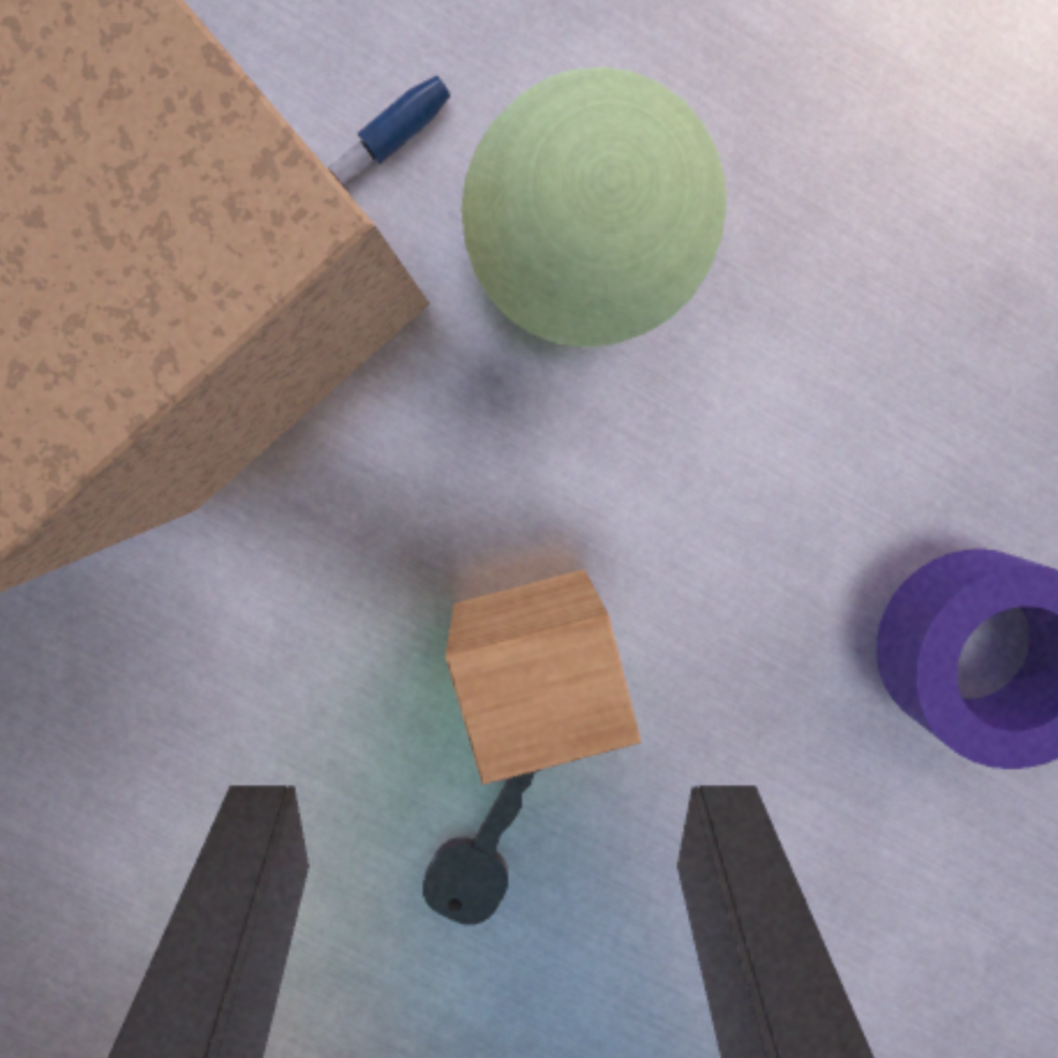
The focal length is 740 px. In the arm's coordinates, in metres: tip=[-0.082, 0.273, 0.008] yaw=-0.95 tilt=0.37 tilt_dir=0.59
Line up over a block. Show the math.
Block: at (539, 677)
Going straight down, the gripper lands at: (492, 675)
Offset right in the image ≈ 0.010 m
Offset up in the image ≈ -0.001 m
Image right, in the arm's axes = (cos(yaw), sin(yaw)) = (cos(-0.95), sin(-0.95)) = (0.582, -0.813)
Image up, in the arm's axes = (-sin(yaw), cos(yaw)) = (0.813, 0.582)
Move = offset right · image right + offset up · image up = 0.010 · (0.582, -0.813) + (-0.001) · (0.813, 0.582) = (0.005, -0.009) m
New position = tip + move = (-0.082, 0.273) + (0.005, -0.009) = (-0.077, 0.264) m
Distance to move = √(0.005² + (-0.009)²) = 0.010 m
Lined up before the move (within 0.02 m)? 0.010 < 0.02, so yes
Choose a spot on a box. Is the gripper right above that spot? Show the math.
Box: at (84, 266)
Going straight down, the gripper lands at: (492, 675)
Offset right in the image ≈ -0.053 m
Offset up in the image ≈ 0.076 m
Image right, in the arm's axes = (cos(yaw), sin(yaw)) = (cos(-0.95), sin(-0.95)) = (0.582, -0.813)
Image up, in the arm's axes = (-sin(yaw), cos(yaw)) = (0.813, 0.582)
Move = offset right · image right + offset up · image up = -0.053 · (0.582, -0.813) + 0.076 · (0.813, 0.582) = (0.031, 0.087) m
New position = tip + move = (-0.082, 0.273) + (0.031, 0.087) = (-0.051, 0.360) m
Distance to move = √(0.031² + 0.087²) = 0.092 m
Lined up (within 0.02 m)? 0.092 ≥ 0.02, so no
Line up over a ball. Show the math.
Ball: at (594, 206)
Going straight down, the gripper lands at: (492, 675)
Offset right in the image ≈ 0.018 m
Offset up in the image ≈ 0.093 m
Image right, in the arm's axes = (cos(yaw), sin(yaw)) = (cos(-0.95), sin(-0.95)) = (0.582, -0.813)
Image up, in the arm's axes = (-sin(yaw), cos(yaw)) = (0.813, 0.582)
Move = offset right · image right + offset up · image up = 0.018 · (0.582, -0.813) + 0.093 · (0.813, 0.582) = (0.086, 0.039) m
New position = tip + move = (-0.082, 0.273) + (0.086, 0.039) = (0.004, 0.312) m
Distance to move = √(0.086² + 0.039²) = 0.094 m
Lined up before the move (within 0.02 m)? 0.094 ≥ 0.02, so no
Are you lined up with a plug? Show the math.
Plug: at (391, 128)
Going straight down, the gripper lands at: (492, 675)
Offset right in the image ≈ -0.023 m
Offset up in the image ≈ 0.121 m
Image right, in the arm's axes = (cos(yaw), sin(yaw)) = (cos(-0.95), sin(-0.95)) = (0.582, -0.813)
Image up, in the arm's axes = (-sin(yaw), cos(yaw)) = (0.813, 0.582)
Move = offset right · image right + offset up · image up = -0.023 · (0.582, -0.813) + 0.121 · (0.813, 0.582) = (0.085, 0.089) m
New position = tip + move = (-0.082, 0.273) + (0.085, 0.089) = (0.003, 0.362) m
Distance to move = √(0.085² + 0.089²) = 0.123 m
Lined up (within 0.02 m)? 0.123 ≥ 0.02, so no
